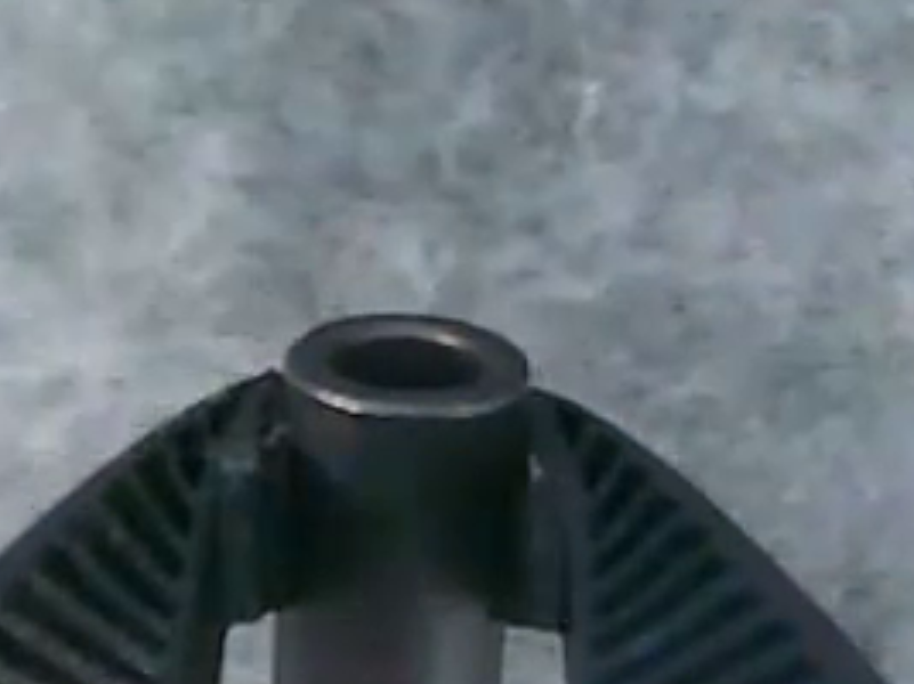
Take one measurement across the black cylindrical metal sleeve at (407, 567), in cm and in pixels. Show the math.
True size ≈ 1.7 cm
Opposite edges: (293, 564), (512, 571)
Size in the image = √((512 − 293)² + (571 − 564)²) = 219 px
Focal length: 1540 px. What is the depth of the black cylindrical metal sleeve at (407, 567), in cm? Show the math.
Depth = focal length × true size ÷ size in the image = 1540 × 1.7 ÷ 219 = 12.0 cm
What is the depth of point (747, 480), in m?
0.141
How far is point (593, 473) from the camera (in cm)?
11.8
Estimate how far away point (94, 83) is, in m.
0.136
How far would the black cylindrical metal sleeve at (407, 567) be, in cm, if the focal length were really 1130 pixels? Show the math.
Depth = focal length × true size ÷ size in the image = 1130 × 1.7 ÷ 219 = 8.8 cm
